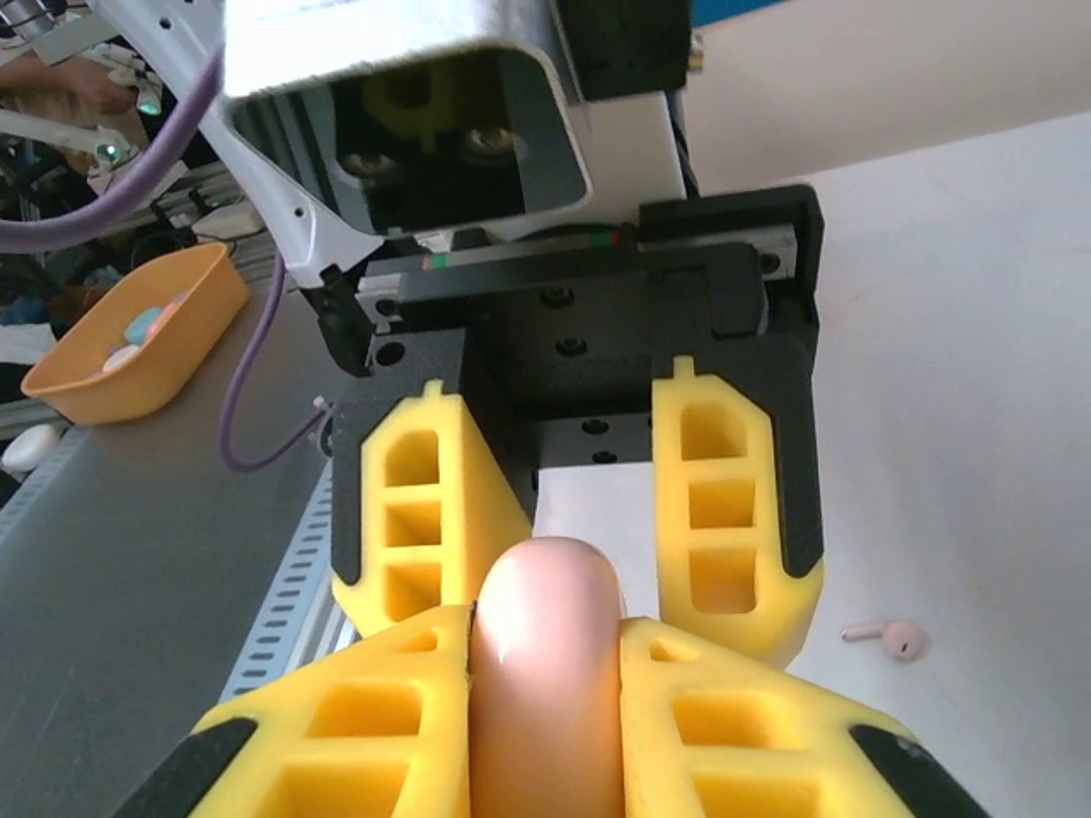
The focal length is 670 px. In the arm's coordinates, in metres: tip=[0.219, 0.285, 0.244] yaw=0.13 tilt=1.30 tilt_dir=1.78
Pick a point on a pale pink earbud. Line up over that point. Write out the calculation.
Pale pink earbud: at (904, 639)
Where the gripper would land: (551, 648)
Offset right in the image ≈ 0.096 m
Offset up in the image ≈ 0.102 m
Image right, in the arm's axes = (cos(yaw), sin(yaw)) = (cos(0.13), sin(0.13)) = (0.992, 0.130)
Image up, in the arm's axes = (-sin(yaw), cos(yaw)) = (-0.130, 0.992)
Move = offset right * image right + offset up * image up = 0.096 * (0.992, 0.130) + 0.102 * (-0.130, 0.992) = (0.082, 0.114) m
New position = tip + move = (0.219, 0.285) + (0.082, 0.114) = (0.301, 0.399) m
Length of the move = sqrt(0.082^2 + 0.114^2) = 0.140 m
Already lined up (within 0.02 m)? 0.140 >= 0.02, so no
